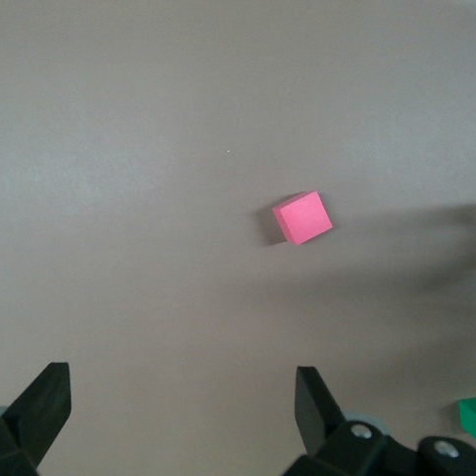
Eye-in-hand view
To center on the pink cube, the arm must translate right.
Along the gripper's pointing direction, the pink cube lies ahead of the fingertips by 16 inches.
